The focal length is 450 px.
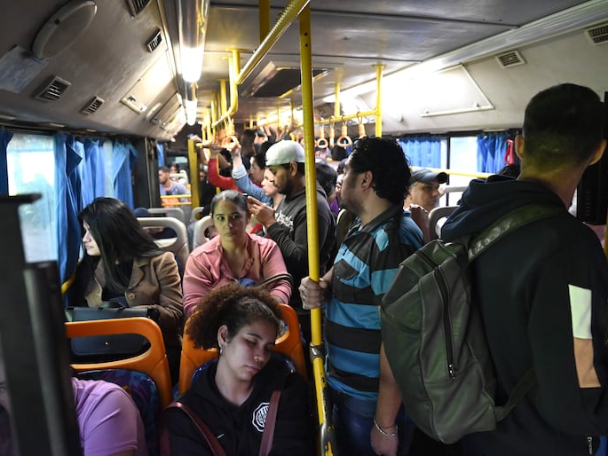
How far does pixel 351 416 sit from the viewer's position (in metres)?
1.89

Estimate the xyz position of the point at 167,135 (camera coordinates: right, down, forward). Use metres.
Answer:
(-2.90, -1.97, 9.63)

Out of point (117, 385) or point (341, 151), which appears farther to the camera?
point (341, 151)

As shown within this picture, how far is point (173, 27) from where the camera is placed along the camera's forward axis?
259cm

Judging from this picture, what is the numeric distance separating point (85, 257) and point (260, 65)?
230 centimetres

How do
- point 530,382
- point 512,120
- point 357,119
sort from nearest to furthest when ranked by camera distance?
point 530,382 → point 512,120 → point 357,119

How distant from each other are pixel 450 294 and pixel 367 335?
610 millimetres

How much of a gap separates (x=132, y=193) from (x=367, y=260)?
6724 millimetres

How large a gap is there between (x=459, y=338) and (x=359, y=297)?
0.57 metres

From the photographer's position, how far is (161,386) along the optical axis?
2099 millimetres

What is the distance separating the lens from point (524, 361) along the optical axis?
1.18 metres

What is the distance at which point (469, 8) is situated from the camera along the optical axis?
96.8 inches

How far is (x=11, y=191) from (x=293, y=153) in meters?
1.83

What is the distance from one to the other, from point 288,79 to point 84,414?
4.06 meters

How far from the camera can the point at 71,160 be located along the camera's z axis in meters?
3.89

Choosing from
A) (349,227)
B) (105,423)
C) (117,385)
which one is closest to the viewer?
(105,423)

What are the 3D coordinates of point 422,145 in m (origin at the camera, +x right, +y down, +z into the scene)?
(2.11, -1.46, 7.95)

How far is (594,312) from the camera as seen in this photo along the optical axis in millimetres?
1037

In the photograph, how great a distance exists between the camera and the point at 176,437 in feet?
5.85

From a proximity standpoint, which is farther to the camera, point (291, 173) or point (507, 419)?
point (291, 173)

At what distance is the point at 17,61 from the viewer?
5.78 feet

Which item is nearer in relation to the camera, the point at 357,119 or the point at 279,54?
the point at 279,54

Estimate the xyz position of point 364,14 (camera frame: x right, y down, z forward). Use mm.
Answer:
(348, -1228, 2586)
